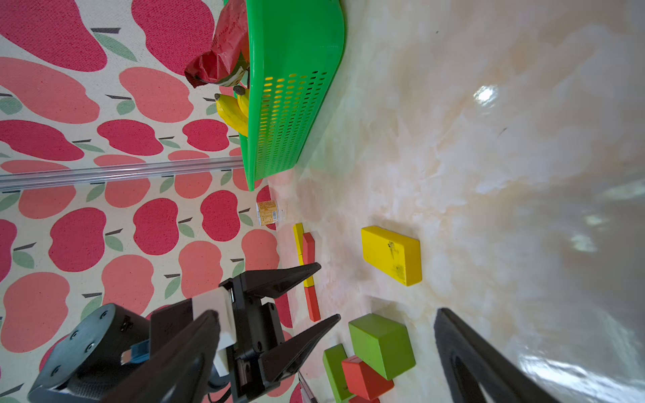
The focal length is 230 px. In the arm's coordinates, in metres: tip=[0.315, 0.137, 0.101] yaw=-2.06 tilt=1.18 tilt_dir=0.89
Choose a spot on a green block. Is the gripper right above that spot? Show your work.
Green block: at (379, 336)
Going straight down, the gripper lands at: (478, 270)
Offset right in the image ≈ -0.048 m
Offset up in the image ≈ -0.084 m
Image right, in the arm's axes = (cos(yaw), sin(yaw)) = (cos(-2.06), sin(-2.06)) = (-0.470, -0.883)
Image up, in the arm's axes = (-sin(yaw), cos(yaw)) = (0.883, -0.470)
Move = offset right · image right + offset up · image up = -0.048 · (-0.470, -0.883) + (-0.084) · (0.883, -0.470) = (-0.052, 0.082) m
New position = tip + move = (0.315, 0.137) + (-0.052, 0.082) = (0.263, 0.219) m
Length of the move = √((-0.052)² + 0.082²) = 0.097 m
Lined up (within 0.02 m)? 0.097 ≥ 0.02, so no
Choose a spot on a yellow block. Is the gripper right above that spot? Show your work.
Yellow block: at (390, 251)
Going straight down, the gripper lands at: (478, 270)
Offset right in the image ≈ -0.056 m
Offset up in the image ≈ -0.015 m (measured in the arm's xy plane; from this camera angle, the point appears above the landing spot)
Image right, in the arm's axes = (cos(yaw), sin(yaw)) = (cos(-2.06), sin(-2.06)) = (-0.470, -0.883)
Image up, in the arm's axes = (-sin(yaw), cos(yaw)) = (0.883, -0.470)
Move = offset right · image right + offset up · image up = -0.056 · (-0.470, -0.883) + (-0.015) · (0.883, -0.470) = (0.013, 0.056) m
New position = tip + move = (0.315, 0.137) + (0.013, 0.056) = (0.328, 0.193) m
Length of the move = √(0.013² + 0.056²) = 0.057 m
Lined up (within 0.02 m)? 0.057 ≥ 0.02, so no
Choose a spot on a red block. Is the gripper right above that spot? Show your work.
Red block: at (368, 385)
Going straight down, the gripper lands at: (478, 270)
Offset right in the image ≈ -0.062 m
Offset up in the image ≈ -0.154 m
Image right, in the arm's axes = (cos(yaw), sin(yaw)) = (cos(-2.06), sin(-2.06)) = (-0.470, -0.883)
Image up, in the arm's axes = (-sin(yaw), cos(yaw)) = (0.883, -0.470)
Move = offset right · image right + offset up · image up = -0.062 · (-0.470, -0.883) + (-0.154) · (0.883, -0.470) = (-0.107, 0.127) m
New position = tip + move = (0.315, 0.137) + (-0.107, 0.127) = (0.208, 0.264) m
Length of the move = √((-0.107)² + 0.127²) = 0.166 m
Lined up (within 0.02 m)? 0.166 ≥ 0.02, so no
